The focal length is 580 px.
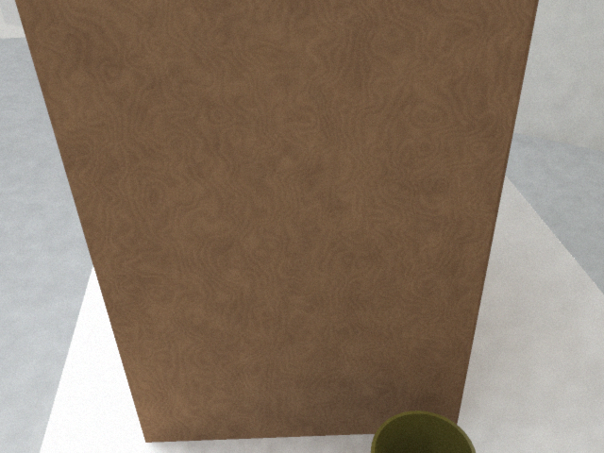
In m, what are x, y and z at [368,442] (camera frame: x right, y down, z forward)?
(0.065, 0.209, 0.562)

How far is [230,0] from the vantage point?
1.115 ft

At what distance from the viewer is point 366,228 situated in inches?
16.97

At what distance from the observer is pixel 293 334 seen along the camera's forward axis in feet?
1.614

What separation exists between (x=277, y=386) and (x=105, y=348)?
252 millimetres

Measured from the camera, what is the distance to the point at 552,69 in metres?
2.616

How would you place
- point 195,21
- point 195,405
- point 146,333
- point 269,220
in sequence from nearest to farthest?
point 195,21, point 269,220, point 146,333, point 195,405

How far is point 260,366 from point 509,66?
31.9 centimetres

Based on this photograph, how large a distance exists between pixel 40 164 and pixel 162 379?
2.462 m

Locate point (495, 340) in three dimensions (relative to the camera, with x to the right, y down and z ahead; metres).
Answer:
(0.225, 0.132, 0.666)

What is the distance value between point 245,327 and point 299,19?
0.254m

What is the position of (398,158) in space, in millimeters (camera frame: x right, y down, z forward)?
(67, -47, 398)

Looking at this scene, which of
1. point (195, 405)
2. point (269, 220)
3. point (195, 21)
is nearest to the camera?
point (195, 21)

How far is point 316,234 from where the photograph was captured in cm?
43.4

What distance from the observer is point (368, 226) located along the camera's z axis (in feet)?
1.409

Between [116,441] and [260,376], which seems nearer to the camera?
[260,376]

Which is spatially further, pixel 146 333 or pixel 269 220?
pixel 146 333

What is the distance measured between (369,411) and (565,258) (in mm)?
406

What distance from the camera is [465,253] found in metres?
0.444

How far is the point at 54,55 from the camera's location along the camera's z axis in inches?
14.11

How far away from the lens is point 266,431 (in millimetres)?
566

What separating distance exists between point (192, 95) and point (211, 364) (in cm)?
24.7

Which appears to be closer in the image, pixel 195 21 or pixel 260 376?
pixel 195 21
